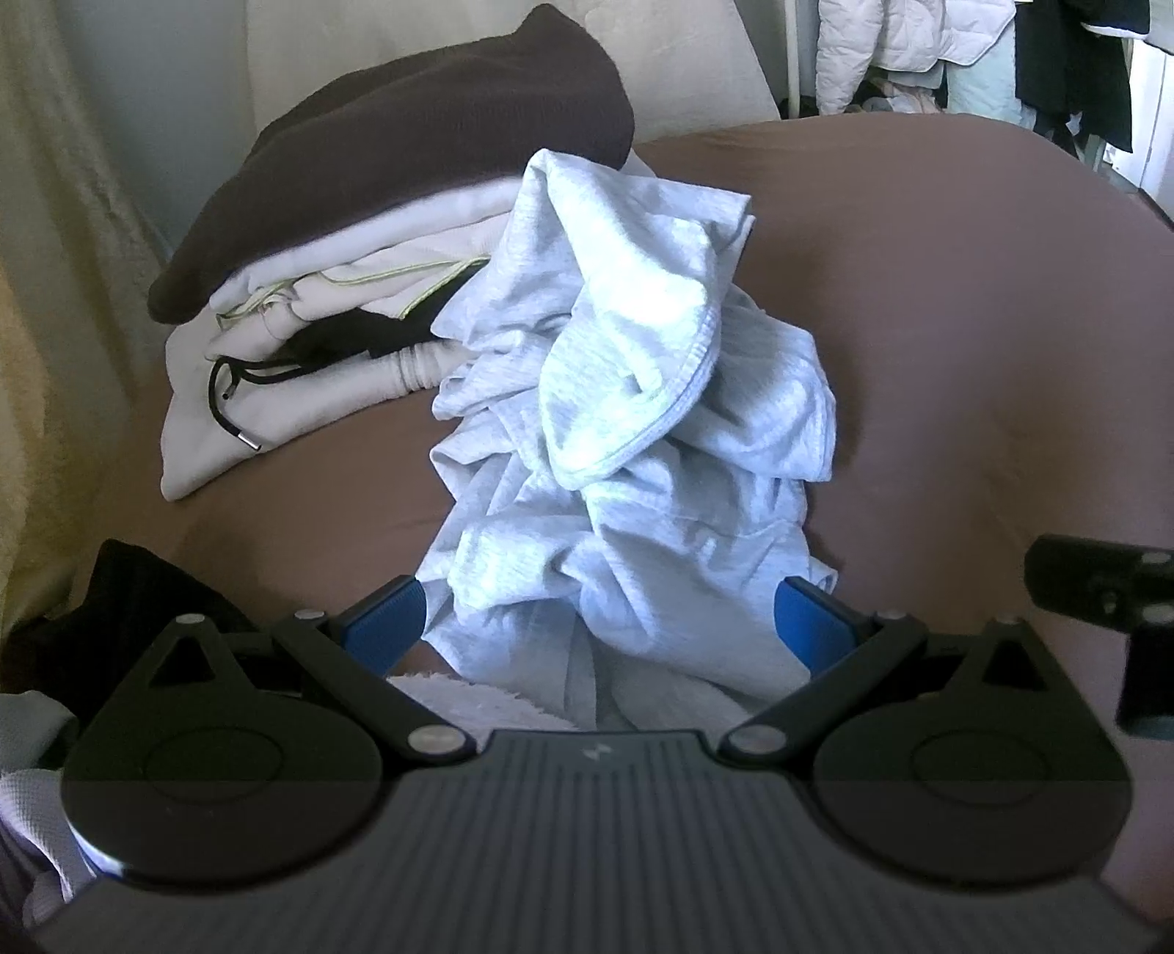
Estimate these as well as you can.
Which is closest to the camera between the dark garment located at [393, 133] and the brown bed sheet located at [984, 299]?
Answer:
That would be the dark garment.
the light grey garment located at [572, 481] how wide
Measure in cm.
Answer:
Maybe 21.4 cm.
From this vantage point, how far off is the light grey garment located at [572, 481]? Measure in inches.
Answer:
It's about 9.4 in away.
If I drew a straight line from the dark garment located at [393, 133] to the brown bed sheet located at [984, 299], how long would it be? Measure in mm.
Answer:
That's roughly 476 mm.
